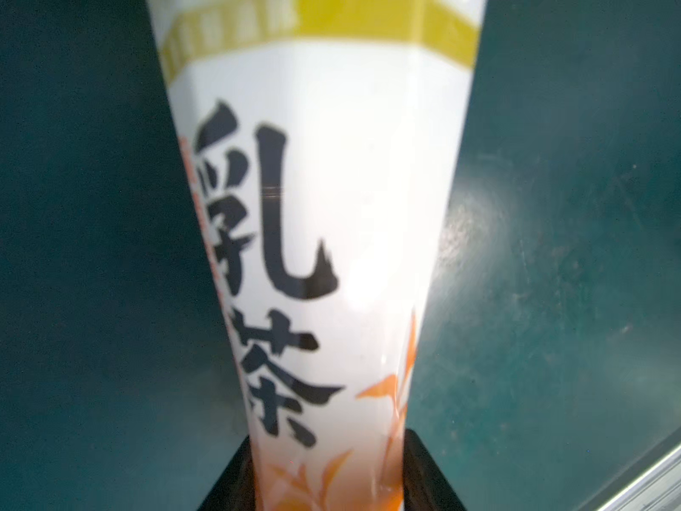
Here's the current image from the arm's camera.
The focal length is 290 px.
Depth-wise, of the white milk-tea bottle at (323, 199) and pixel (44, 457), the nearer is the white milk-tea bottle at (323, 199).
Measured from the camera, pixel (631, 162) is 12.6 centimetres away.
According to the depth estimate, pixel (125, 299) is 9.1 centimetres from the camera.
